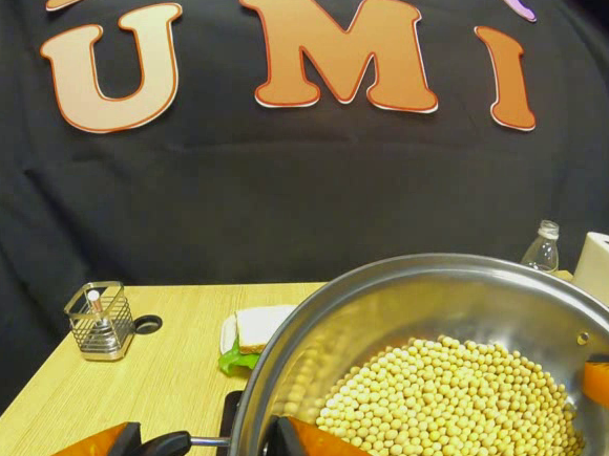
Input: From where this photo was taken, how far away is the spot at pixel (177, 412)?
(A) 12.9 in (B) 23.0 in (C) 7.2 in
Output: A
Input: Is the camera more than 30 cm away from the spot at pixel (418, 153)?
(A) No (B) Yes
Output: B
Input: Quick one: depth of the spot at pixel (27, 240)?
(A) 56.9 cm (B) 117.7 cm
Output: A
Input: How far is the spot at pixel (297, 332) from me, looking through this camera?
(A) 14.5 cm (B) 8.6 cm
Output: A
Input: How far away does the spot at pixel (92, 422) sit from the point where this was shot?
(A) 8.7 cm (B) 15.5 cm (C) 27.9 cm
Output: C
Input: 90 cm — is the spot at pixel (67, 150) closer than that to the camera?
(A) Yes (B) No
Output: A
